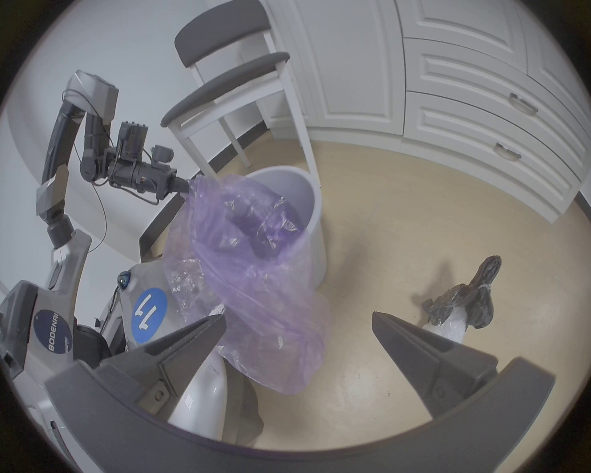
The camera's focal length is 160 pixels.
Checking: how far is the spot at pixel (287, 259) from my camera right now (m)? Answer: approx. 0.174 m
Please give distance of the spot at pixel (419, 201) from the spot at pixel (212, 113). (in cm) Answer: approx. 65.3 cm
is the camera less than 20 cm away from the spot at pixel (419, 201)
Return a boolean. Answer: false
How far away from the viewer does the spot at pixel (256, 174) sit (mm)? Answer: approx. 305 mm
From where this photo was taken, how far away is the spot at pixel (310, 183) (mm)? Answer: approx. 240 mm
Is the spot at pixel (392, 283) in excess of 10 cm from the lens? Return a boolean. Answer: true
